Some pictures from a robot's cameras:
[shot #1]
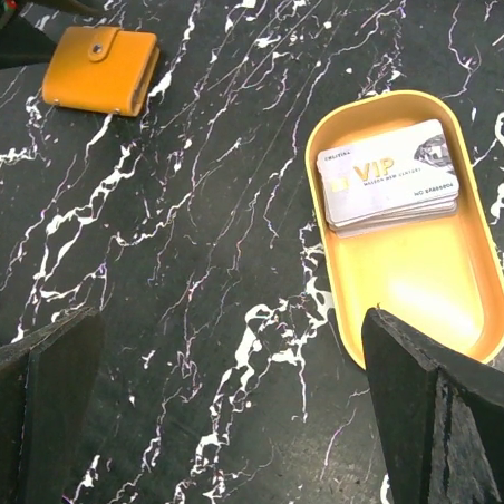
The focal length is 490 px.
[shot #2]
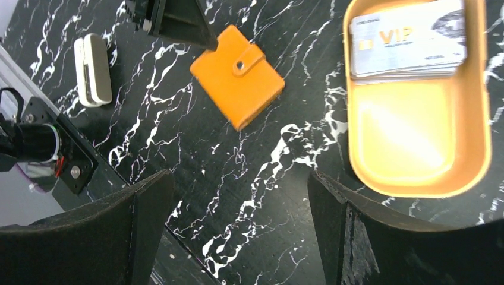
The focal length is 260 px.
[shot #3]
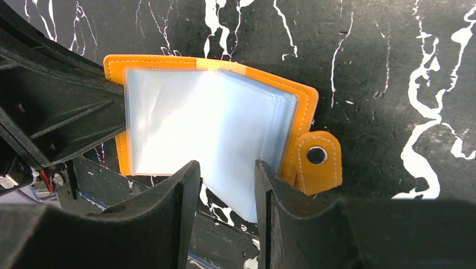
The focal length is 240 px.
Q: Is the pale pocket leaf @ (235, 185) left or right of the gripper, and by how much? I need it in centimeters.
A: 0.6 cm right
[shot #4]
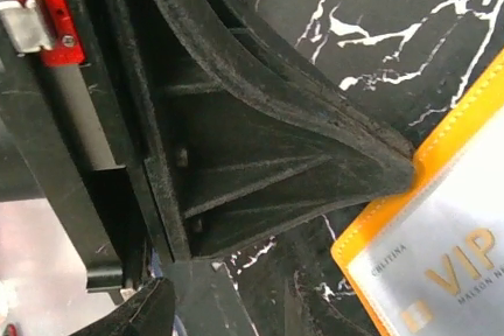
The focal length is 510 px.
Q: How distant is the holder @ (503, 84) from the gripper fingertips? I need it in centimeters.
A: Approx. 10.2 cm
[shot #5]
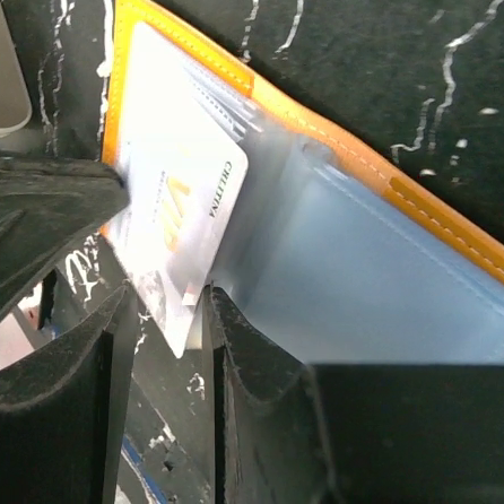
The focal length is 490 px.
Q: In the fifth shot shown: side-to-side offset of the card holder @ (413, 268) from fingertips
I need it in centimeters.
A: 5.3 cm right
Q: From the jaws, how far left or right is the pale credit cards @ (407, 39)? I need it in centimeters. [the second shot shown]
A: 14.7 cm right
